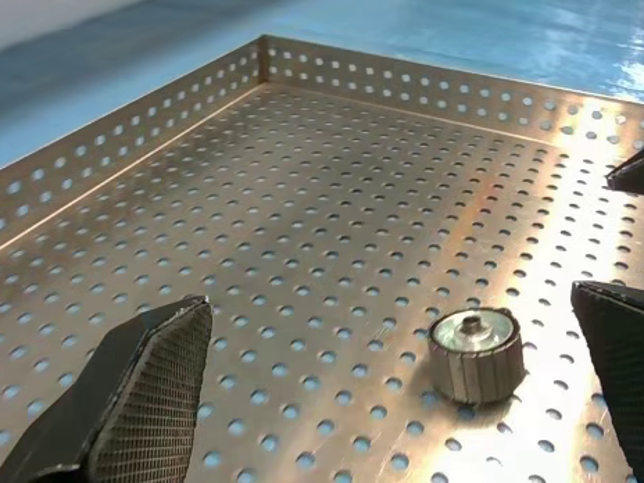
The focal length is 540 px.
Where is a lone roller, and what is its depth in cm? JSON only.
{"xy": [476, 354], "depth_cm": 19.9}
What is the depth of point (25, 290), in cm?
27.8
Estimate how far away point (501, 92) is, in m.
0.396
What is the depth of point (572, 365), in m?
0.227
